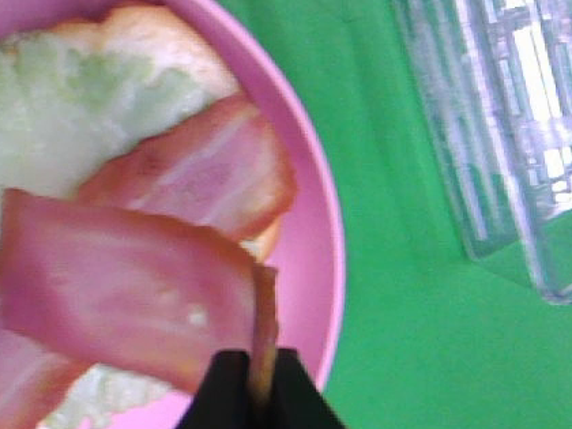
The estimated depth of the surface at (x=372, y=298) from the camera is 0.29 m.
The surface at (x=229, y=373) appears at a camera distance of 0.10 m.
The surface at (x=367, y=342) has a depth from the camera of 0.29 m.
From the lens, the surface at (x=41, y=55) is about 0.19 m away.
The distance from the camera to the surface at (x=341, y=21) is 0.27 m.
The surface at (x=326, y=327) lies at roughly 0.24 m from the camera.
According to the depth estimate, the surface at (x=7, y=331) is 0.19 m from the camera.
